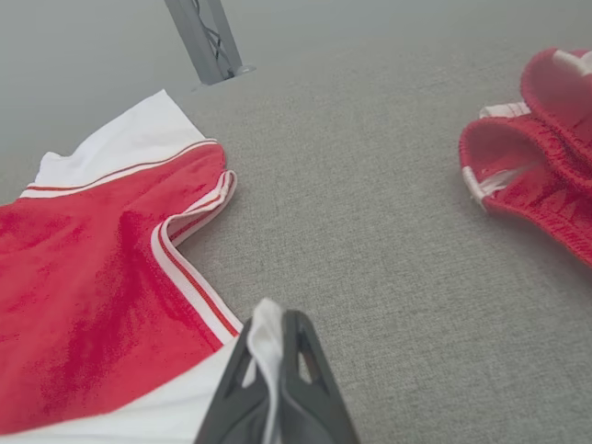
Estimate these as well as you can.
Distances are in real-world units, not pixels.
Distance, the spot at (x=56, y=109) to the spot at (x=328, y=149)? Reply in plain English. The spot at (x=56, y=109) and the spot at (x=328, y=149) are 58.9 cm apart.
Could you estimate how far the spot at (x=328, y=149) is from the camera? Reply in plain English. In camera coordinates, the spot at (x=328, y=149) has a depth of 31.8 cm.
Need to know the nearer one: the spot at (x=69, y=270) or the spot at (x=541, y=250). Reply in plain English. Between the spot at (x=69, y=270) and the spot at (x=541, y=250), the one more in the foreground is the spot at (x=541, y=250).
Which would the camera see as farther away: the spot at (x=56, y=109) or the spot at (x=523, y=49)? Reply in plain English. Seen from the camera, of the spot at (x=56, y=109) and the spot at (x=523, y=49) the further one is the spot at (x=56, y=109).
